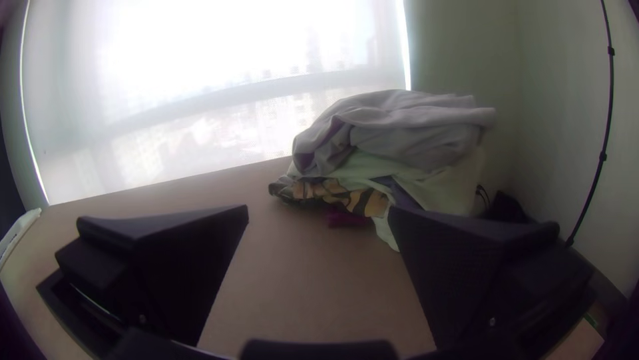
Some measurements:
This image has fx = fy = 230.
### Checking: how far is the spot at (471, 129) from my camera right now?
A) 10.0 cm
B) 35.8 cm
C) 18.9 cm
C) 18.9 cm

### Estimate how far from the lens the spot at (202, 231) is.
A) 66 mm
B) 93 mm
A) 66 mm

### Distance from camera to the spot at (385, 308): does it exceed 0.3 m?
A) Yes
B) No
B) No

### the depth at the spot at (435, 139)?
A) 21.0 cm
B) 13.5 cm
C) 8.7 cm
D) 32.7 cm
A) 21.0 cm

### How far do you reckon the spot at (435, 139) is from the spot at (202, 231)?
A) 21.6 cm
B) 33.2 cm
A) 21.6 cm

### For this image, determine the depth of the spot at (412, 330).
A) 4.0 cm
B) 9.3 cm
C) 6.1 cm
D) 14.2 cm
D) 14.2 cm

